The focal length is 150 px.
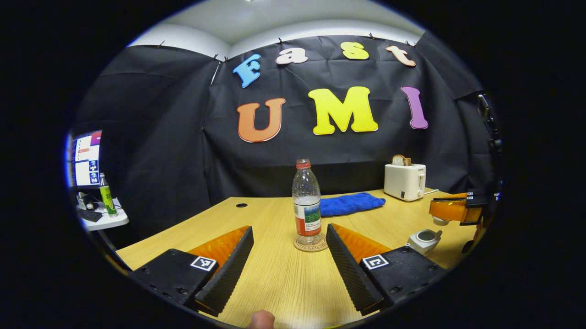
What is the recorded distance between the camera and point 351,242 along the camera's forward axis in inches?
3.86

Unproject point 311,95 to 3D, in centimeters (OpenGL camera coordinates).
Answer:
(9.8, 41.8, -66.8)

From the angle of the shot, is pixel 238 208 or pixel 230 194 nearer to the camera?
pixel 238 208

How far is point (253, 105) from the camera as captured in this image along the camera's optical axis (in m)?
0.736

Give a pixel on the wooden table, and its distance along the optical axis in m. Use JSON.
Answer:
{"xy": [274, 274], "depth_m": 0.179}

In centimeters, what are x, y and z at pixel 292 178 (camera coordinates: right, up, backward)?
(0.2, -6.9, -69.0)

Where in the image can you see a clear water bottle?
[306,201]

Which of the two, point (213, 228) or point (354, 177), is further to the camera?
point (354, 177)

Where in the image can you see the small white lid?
(440, 221)

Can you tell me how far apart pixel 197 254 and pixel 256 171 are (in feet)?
2.161

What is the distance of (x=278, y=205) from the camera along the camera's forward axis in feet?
1.858

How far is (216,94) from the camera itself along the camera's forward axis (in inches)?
29.02

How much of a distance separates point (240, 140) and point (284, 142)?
250mm

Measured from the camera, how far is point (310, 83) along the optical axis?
2.205ft

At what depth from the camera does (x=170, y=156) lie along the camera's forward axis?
53.4cm

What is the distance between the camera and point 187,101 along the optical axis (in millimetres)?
597

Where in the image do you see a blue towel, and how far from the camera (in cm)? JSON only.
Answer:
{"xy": [350, 204], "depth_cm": 45.9}

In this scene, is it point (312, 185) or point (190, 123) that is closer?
point (312, 185)

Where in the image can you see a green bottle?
(106, 198)

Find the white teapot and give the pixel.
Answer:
(423, 240)

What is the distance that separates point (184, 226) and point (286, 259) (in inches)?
13.79

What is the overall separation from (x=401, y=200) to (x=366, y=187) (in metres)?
0.213

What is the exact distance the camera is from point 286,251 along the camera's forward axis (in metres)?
0.254
